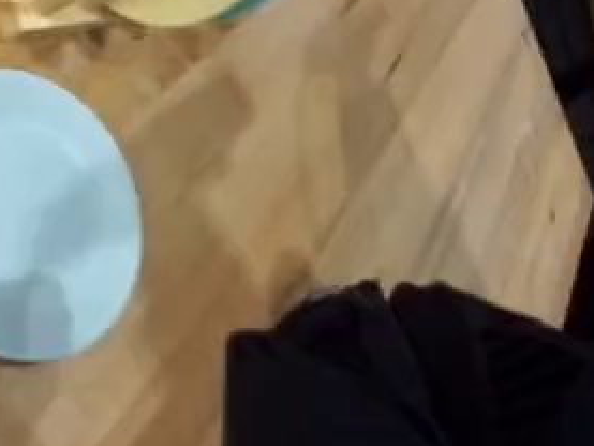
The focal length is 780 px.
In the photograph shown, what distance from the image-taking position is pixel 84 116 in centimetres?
32.6

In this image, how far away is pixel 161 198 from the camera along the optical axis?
36.9 centimetres

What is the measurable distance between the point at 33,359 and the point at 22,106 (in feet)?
0.33

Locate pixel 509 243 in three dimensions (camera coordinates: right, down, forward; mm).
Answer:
(189, 19, 731)

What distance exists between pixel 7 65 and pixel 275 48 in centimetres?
19.9

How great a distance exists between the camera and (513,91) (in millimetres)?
812

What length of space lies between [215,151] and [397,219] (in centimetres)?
19.5

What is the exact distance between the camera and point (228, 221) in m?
0.41

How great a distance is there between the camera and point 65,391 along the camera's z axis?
0.995ft

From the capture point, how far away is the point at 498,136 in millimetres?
757

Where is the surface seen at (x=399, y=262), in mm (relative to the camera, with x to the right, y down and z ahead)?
(70, 28, 555)

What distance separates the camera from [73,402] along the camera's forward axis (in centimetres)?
30.5

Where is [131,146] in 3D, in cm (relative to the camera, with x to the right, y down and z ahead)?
(-7.7, -3.5, 35.8)

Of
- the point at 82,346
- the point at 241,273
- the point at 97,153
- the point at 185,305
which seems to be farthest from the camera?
the point at 241,273

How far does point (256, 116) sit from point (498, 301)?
33.6cm

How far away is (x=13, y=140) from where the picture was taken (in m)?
0.30

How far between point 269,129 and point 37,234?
0.606ft

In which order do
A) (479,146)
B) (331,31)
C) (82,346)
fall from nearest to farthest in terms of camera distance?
(82,346)
(331,31)
(479,146)

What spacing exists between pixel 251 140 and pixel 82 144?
0.13 m

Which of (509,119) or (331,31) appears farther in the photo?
(509,119)

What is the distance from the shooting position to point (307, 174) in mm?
478

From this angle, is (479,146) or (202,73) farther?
(479,146)

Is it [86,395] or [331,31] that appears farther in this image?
[331,31]
